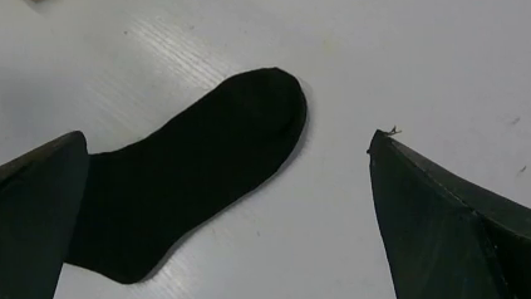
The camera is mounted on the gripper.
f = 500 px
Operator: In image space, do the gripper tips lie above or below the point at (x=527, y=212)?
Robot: above
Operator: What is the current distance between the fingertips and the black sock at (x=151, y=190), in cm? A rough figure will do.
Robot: 27 cm
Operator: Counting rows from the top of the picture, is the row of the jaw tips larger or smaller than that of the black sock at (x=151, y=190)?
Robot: smaller
